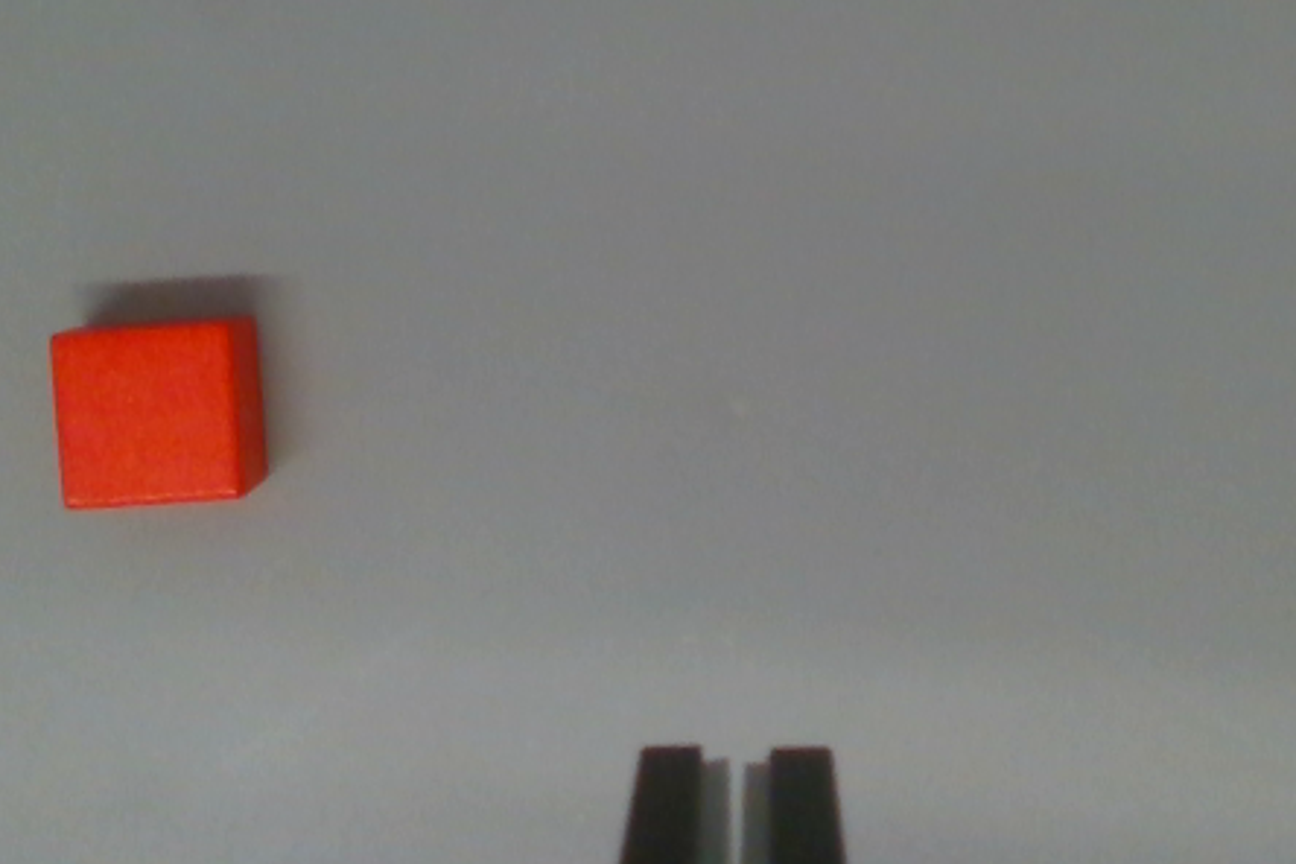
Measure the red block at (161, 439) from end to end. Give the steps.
True span ≈ 4.5 cm
Edge pixels: (152, 323), (166, 503)
Apparent span = √((166 - 152)² + (503 - 323)²) = 181 px
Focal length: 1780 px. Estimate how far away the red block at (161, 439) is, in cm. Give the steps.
Distance from the camera = focal length · true span / apparent span = 1780 · 4.5 / 181 = 44.3 cm
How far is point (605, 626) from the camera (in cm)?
46.0
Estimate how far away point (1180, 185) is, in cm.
45.1
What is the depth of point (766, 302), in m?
0.456
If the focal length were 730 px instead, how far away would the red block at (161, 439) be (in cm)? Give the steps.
Distance from the camera = focal length · true span / apparent span = 730 · 4.5 / 181 = 18.1 cm
